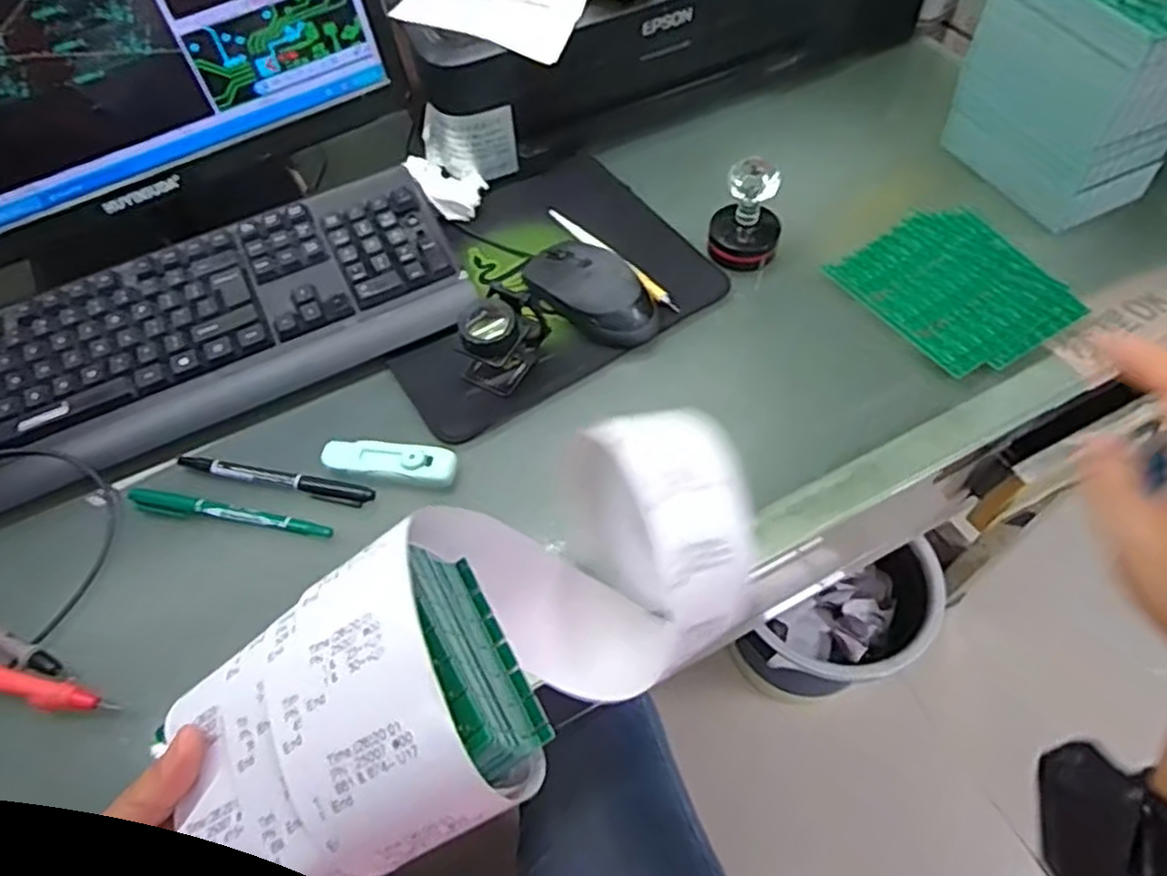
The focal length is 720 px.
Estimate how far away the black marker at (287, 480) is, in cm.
47.4
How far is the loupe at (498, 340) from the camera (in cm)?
50.0
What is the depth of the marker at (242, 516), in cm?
46.3
